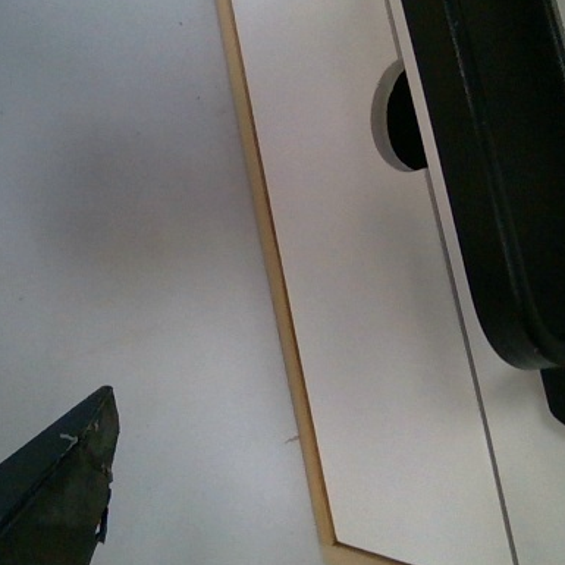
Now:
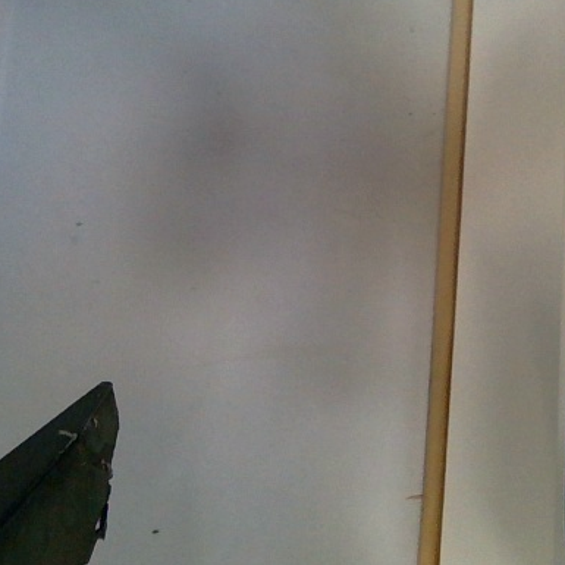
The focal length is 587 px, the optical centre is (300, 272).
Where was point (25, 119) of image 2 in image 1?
out of view
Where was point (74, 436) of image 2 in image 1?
on the gripper
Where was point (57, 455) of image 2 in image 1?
on the gripper
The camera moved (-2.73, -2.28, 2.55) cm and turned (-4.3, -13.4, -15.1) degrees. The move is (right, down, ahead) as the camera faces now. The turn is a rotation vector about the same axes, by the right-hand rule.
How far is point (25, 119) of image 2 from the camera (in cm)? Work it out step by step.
Match in image 1: out of view, so can't triangulate
Depth: about 19.4 cm
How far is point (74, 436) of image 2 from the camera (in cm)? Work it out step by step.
Match in image 1: it moves with the camera, so can't triangulate
Depth: about 8.5 cm
